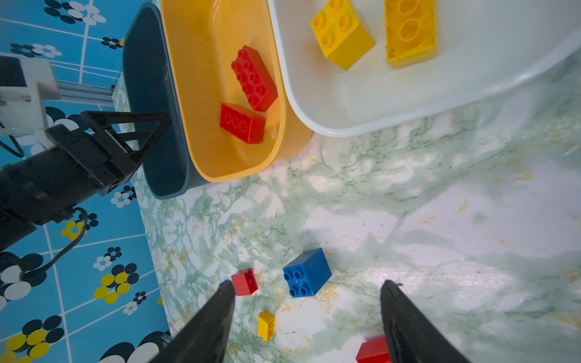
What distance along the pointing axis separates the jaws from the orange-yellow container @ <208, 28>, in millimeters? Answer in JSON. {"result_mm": 281}
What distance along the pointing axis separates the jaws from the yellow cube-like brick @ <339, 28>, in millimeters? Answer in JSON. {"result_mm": 115}
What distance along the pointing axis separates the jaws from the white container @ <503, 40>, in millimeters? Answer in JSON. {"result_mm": 91}
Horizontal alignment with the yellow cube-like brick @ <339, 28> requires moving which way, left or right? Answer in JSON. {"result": "right"}
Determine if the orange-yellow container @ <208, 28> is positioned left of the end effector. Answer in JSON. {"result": true}
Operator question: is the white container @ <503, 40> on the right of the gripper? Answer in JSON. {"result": true}
